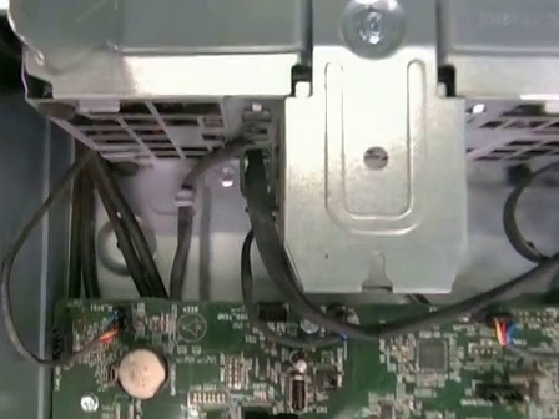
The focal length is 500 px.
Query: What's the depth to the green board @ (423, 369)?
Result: Somewhere near 21.2 cm.
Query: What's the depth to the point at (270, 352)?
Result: Somewhere near 20.9 cm.
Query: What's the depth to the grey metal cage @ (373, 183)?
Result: Somewhere near 13.5 cm.
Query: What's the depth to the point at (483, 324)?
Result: Somewhere near 21.5 cm.
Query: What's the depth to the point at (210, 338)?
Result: Somewhere near 20.8 cm.
